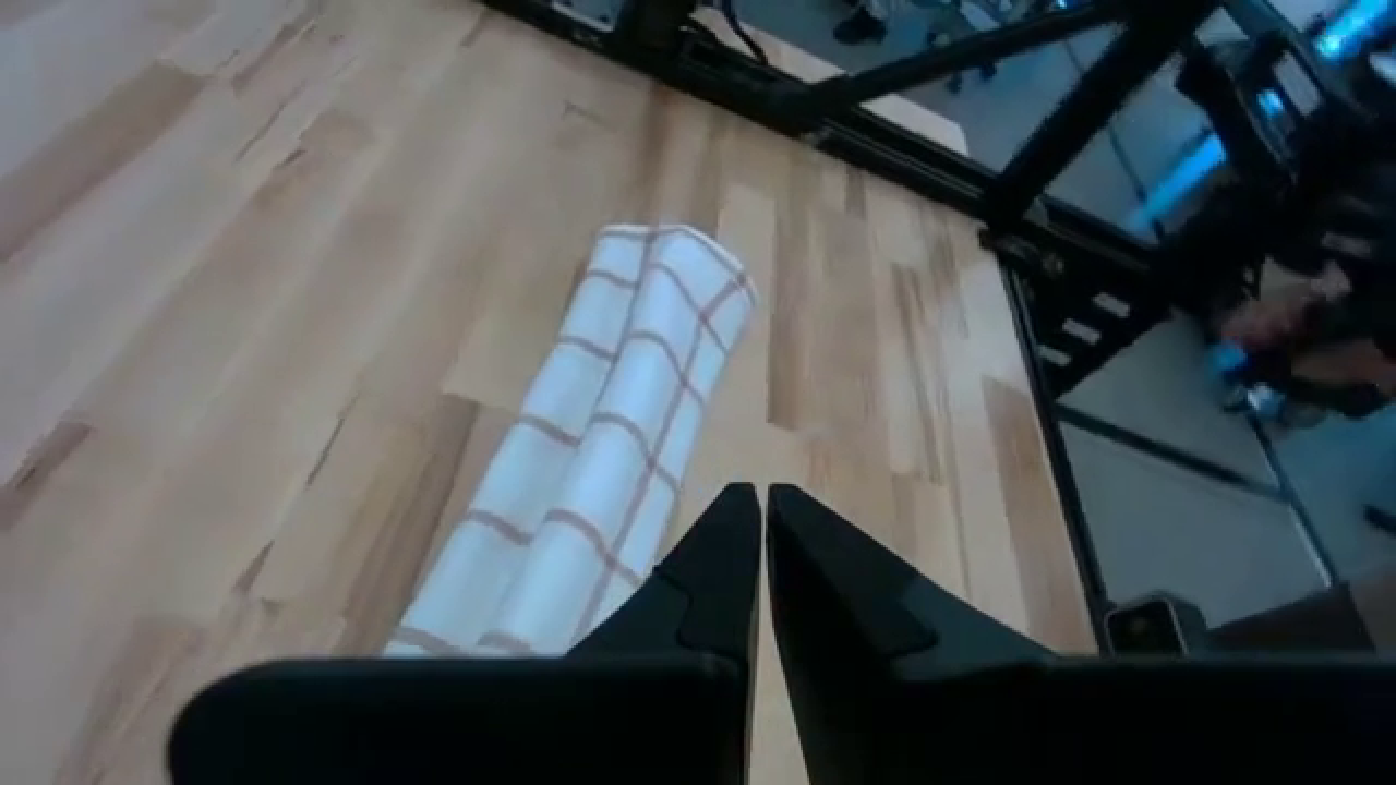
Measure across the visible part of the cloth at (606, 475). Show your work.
Physical size ~ 9.4 cm
Edge pixels: (513, 427), (670, 508)
Apparent size = sqrt((670 - 513)**2 + (508 - 427)**2) = 177 px
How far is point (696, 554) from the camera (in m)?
0.080
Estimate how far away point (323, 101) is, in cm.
48.4
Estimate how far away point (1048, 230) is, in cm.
70.4
